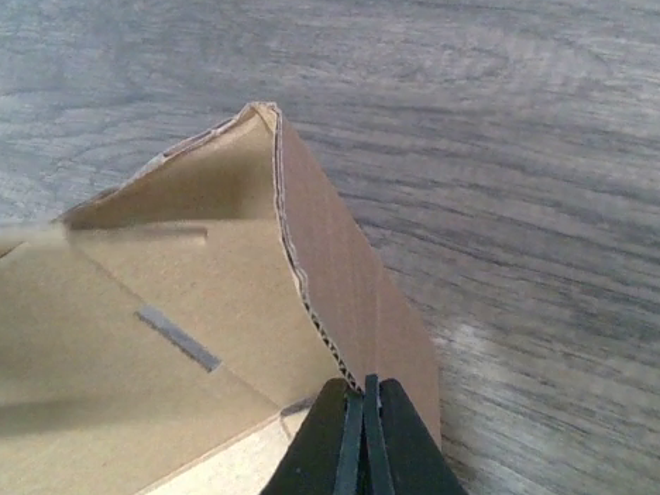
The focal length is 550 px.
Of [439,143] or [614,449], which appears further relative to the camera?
[439,143]

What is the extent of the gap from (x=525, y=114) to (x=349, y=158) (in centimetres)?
6.9

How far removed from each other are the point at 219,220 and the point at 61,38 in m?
0.307

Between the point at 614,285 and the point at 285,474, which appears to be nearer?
the point at 285,474

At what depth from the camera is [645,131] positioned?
0.167 meters

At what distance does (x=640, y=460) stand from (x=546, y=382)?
1.17 inches

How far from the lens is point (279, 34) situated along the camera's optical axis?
259mm

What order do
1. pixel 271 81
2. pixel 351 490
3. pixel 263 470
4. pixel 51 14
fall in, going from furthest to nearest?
1. pixel 51 14
2. pixel 271 81
3. pixel 263 470
4. pixel 351 490

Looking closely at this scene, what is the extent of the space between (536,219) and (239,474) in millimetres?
127

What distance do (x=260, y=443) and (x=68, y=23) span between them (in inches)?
12.17

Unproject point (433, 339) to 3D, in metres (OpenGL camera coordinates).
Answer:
(0.034, -0.029, -0.179)

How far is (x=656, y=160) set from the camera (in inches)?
6.42

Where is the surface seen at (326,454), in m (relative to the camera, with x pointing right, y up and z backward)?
(0.000, -0.025, -0.069)

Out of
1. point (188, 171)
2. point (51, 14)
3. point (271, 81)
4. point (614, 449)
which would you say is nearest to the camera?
point (188, 171)

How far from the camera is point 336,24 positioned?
244 mm

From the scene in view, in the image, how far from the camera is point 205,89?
27.1 cm

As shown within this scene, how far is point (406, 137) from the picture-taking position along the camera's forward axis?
0.208 meters

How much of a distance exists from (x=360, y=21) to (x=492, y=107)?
0.262 feet

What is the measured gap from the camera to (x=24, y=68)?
36.1cm

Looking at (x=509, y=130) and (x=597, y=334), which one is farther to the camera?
(x=509, y=130)

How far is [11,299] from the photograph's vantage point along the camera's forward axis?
12.2 centimetres

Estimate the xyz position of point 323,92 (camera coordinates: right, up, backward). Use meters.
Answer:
(-0.003, 0.067, -0.234)

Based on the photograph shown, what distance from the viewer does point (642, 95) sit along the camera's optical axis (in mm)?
171
